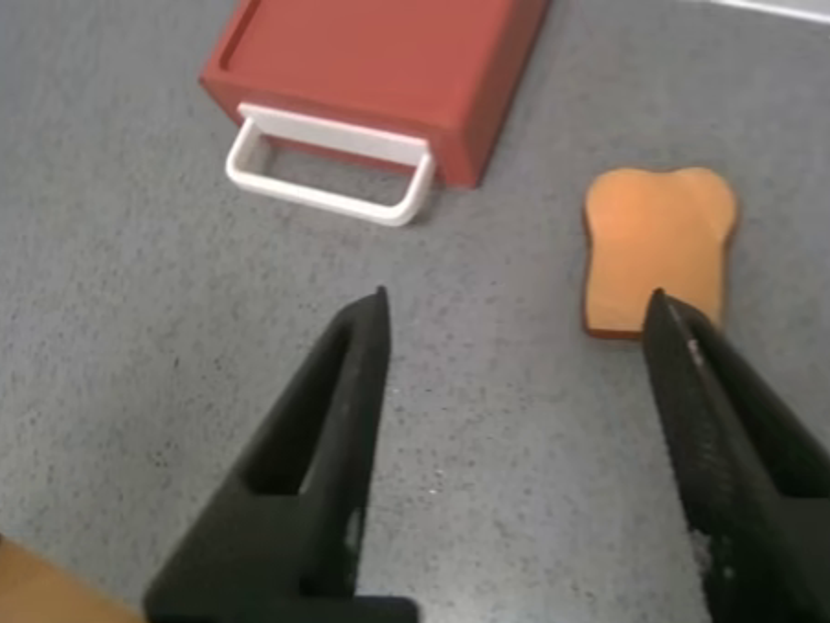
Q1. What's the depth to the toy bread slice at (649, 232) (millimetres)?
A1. 379

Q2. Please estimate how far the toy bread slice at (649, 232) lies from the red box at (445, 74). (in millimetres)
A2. 165

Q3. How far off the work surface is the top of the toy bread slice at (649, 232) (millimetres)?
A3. 25

